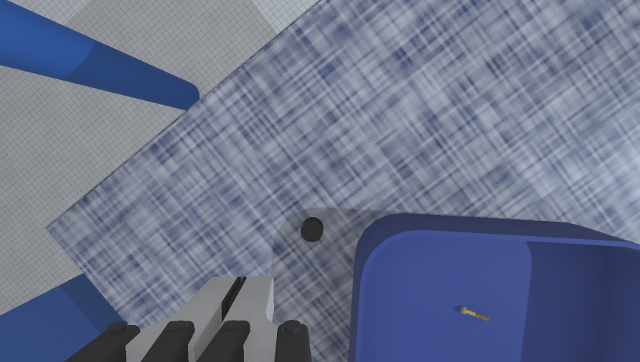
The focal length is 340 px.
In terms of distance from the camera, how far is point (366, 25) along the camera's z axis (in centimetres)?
24.3

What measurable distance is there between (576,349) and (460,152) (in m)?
0.178

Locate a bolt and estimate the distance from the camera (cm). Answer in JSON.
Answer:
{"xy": [473, 314], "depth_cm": 25.5}

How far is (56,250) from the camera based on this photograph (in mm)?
1147

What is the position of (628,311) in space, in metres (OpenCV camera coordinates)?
(0.212, 0.090, 0.231)

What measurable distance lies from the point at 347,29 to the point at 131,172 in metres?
0.196

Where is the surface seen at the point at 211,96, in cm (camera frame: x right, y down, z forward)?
(-8.1, -6.3, 25.2)

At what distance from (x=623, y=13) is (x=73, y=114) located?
1336mm

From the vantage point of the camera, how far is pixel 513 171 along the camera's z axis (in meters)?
0.250

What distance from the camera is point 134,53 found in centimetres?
107.0

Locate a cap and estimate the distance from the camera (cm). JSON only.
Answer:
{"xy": [312, 229], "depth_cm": 24.7}

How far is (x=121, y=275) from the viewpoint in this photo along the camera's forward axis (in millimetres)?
269

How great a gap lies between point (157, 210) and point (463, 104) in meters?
0.245

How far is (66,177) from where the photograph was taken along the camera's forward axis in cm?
111.9

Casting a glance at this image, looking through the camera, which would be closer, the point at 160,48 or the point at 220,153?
the point at 220,153

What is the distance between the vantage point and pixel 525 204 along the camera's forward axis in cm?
25.2

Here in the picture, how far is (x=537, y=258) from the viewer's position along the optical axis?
253 mm

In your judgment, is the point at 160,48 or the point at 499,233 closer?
the point at 499,233

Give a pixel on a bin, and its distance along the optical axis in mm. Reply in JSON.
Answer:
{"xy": [496, 284], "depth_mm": 256}

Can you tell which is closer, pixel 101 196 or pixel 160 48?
pixel 101 196
